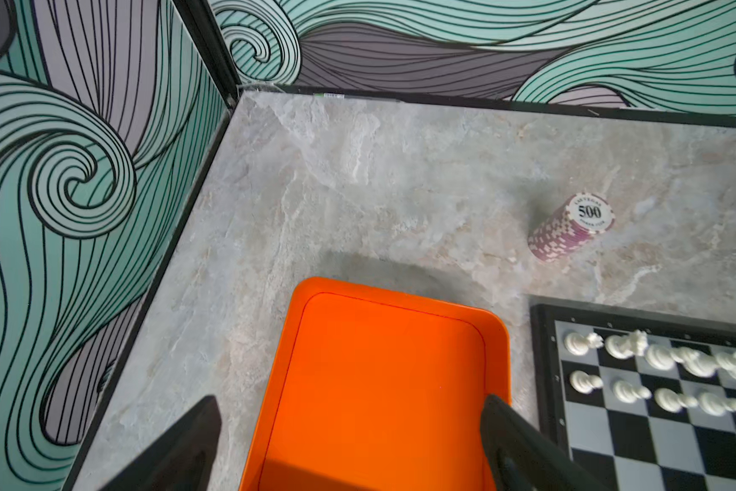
> Is the orange tray at (390,364) beyond where the jaws end up after a 30 cm advance along their pointing direction? Format: JSON
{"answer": false}
> Would you need to slide right to line up with the orange tray at (390,364)? Format: JSON
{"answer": true}
